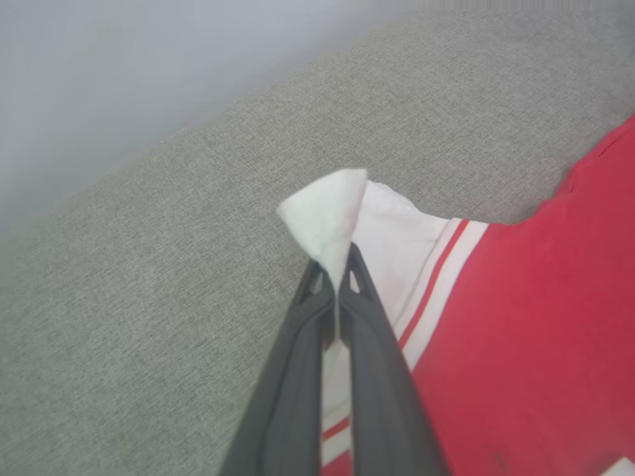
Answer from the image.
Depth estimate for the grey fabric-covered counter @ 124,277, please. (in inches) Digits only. 7.8
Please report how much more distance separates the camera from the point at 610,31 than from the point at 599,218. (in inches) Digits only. 3.1
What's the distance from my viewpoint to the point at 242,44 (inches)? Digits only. 13.7
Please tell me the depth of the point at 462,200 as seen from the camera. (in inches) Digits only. 7.6
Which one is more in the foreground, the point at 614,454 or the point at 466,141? point at 614,454
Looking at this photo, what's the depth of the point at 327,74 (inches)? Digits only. 10.3
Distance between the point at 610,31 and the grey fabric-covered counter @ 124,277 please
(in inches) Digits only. 17.5
